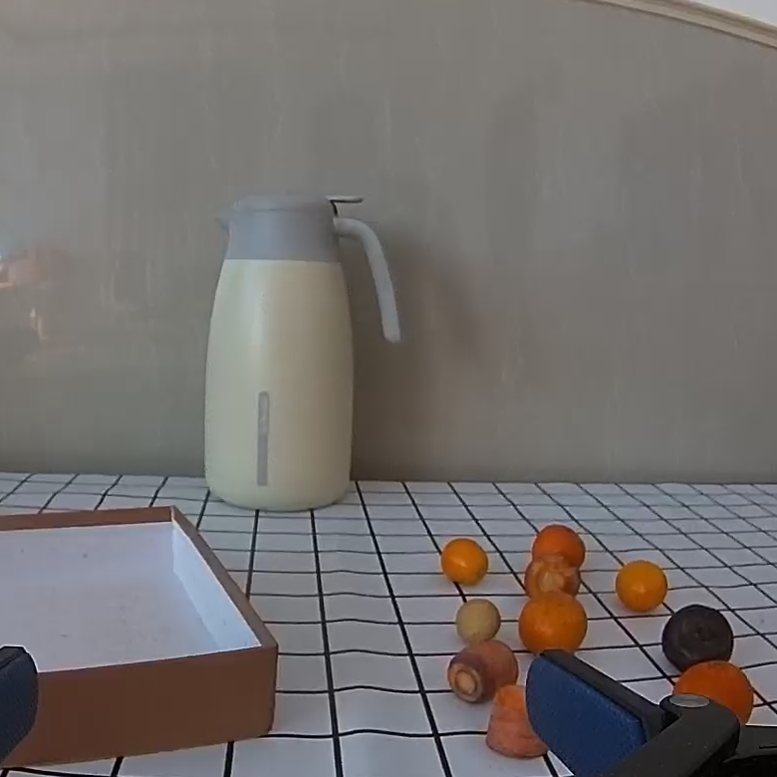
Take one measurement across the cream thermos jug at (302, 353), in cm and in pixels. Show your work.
Actual span ≈ 27.1 cm
Endpoints: (297, 509), (308, 196)
Span in the image = √((308 - 297)² + (509 - 196)²) = 313 px
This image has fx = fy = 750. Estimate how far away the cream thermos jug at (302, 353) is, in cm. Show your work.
Distance from the camera = focal length × actual span / span in the image = 750 × 27.1 / 313 = 64.9 cm
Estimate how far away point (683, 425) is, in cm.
77.3
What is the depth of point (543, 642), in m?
0.391
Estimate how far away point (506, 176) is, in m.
0.717
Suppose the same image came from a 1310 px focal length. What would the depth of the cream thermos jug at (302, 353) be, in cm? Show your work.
Distance from the camera = focal length × actual span / span in the image = 1310 × 27.1 / 313 = 113.4 cm
